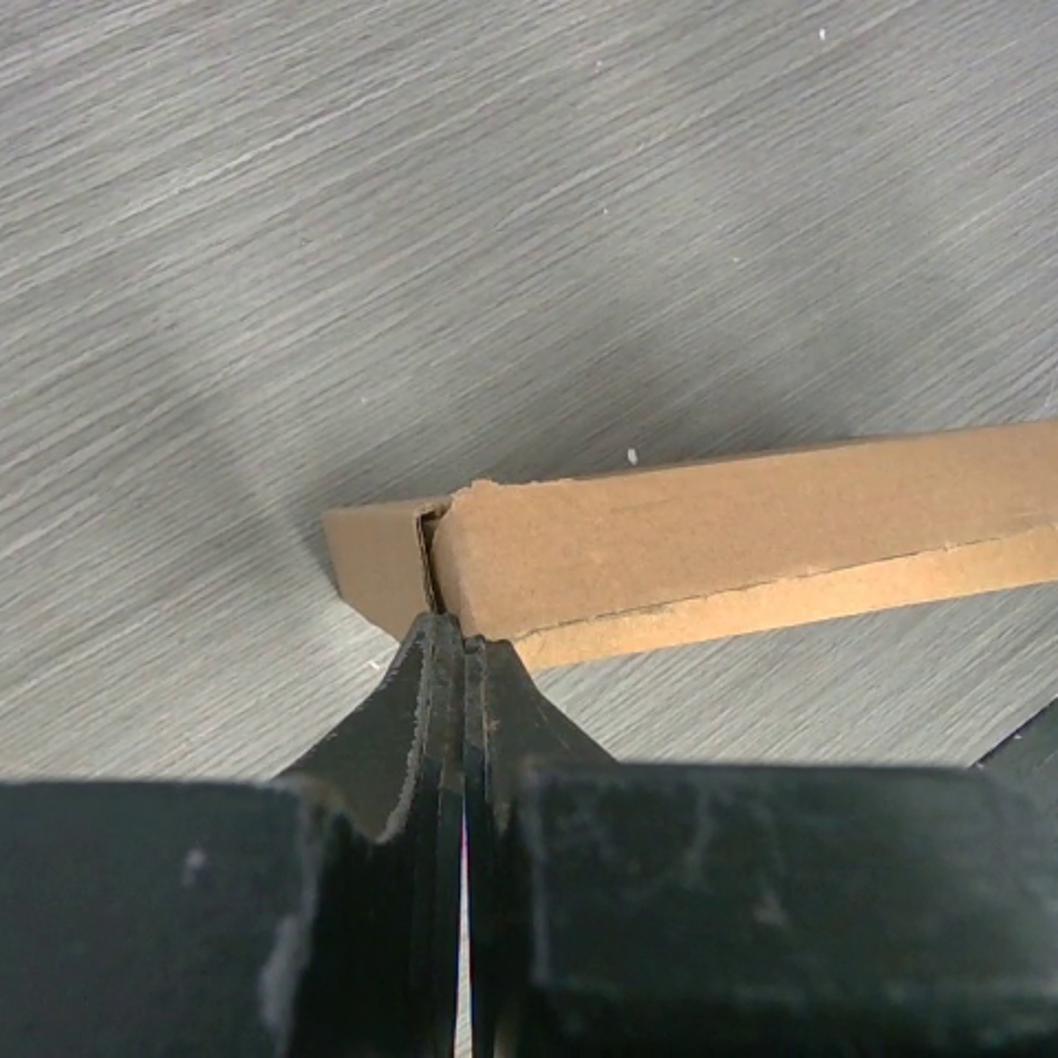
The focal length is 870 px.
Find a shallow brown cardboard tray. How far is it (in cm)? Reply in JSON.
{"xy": [642, 560], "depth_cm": 14.9}
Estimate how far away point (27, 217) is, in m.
0.243
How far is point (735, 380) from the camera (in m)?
0.314
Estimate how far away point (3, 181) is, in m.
0.241
